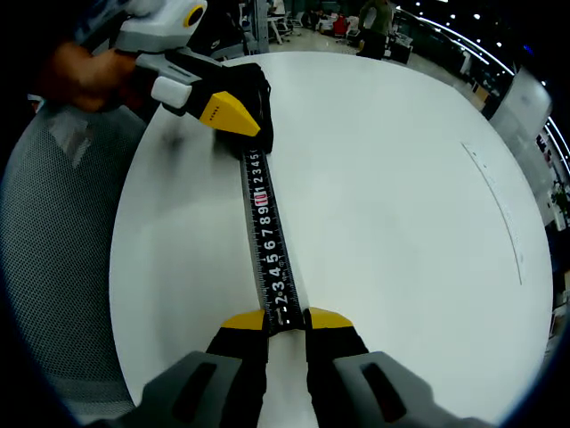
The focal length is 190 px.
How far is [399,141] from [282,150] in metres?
0.16

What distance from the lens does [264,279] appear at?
121 millimetres

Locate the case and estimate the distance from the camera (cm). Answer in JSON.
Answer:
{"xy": [245, 97], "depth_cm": 13.8}

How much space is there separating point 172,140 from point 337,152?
21.9 centimetres

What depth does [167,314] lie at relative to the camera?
12.0cm

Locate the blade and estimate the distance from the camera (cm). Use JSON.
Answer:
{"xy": [267, 241], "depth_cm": 13.4}

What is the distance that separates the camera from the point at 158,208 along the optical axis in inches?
6.41

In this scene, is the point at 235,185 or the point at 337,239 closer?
the point at 337,239

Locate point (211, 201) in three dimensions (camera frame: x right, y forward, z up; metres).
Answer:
(-0.072, 0.165, 0.017)

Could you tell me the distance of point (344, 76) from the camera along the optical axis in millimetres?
301

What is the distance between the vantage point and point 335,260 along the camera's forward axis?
14.3 cm

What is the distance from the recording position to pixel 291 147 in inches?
7.65

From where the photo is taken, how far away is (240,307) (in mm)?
127

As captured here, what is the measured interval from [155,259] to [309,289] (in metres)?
0.14

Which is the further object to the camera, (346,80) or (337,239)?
(346,80)

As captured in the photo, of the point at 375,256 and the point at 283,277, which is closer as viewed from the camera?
the point at 283,277

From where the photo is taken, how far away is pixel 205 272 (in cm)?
13.8

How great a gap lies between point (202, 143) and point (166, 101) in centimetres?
9.3

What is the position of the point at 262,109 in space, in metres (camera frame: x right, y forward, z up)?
(-0.024, 0.149, 0.101)
